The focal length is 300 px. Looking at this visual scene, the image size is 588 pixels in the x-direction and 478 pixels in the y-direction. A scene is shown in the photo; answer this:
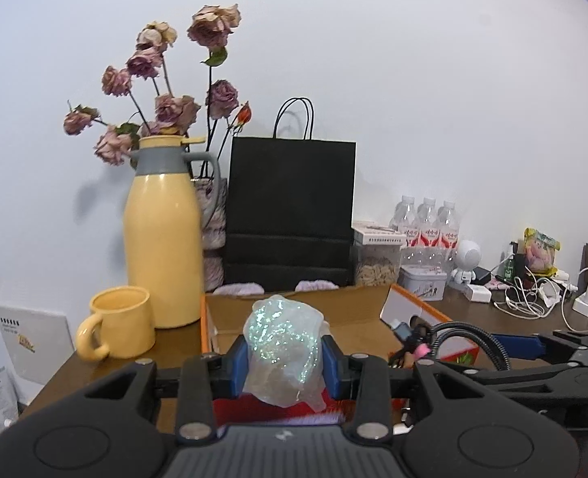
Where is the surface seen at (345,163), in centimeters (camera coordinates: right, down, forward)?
(10.3, -15.2, 58.5)

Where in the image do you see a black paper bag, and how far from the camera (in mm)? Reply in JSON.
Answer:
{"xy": [291, 210], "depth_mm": 608}

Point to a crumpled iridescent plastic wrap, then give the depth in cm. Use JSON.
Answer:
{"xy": [285, 352], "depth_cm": 13.1}

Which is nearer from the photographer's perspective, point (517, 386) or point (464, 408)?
point (464, 408)

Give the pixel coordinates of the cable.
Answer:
(418,340)

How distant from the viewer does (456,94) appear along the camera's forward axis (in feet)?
2.215

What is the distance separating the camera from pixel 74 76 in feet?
1.952

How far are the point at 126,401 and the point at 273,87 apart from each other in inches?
28.26

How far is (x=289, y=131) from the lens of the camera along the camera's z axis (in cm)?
68.1

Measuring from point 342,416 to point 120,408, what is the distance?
23.7 cm

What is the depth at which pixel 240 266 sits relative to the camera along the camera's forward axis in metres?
0.622

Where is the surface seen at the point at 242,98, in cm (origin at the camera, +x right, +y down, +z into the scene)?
(-11.8, -33.7, 65.6)

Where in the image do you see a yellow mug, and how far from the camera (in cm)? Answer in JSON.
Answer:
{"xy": [118, 323], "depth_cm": 34.5}

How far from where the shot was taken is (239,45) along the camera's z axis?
625mm

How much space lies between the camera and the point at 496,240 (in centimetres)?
76.4

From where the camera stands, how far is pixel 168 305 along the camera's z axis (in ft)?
1.467

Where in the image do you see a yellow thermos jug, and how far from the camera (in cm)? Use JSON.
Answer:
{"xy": [163, 238], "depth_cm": 43.2}

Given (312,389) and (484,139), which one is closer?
(312,389)

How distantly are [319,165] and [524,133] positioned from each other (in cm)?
71.4

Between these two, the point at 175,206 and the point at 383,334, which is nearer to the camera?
the point at 175,206

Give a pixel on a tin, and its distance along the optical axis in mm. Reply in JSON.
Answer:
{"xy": [423, 283], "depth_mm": 625}

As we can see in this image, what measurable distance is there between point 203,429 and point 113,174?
785 mm

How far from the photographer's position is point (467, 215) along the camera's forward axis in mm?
743
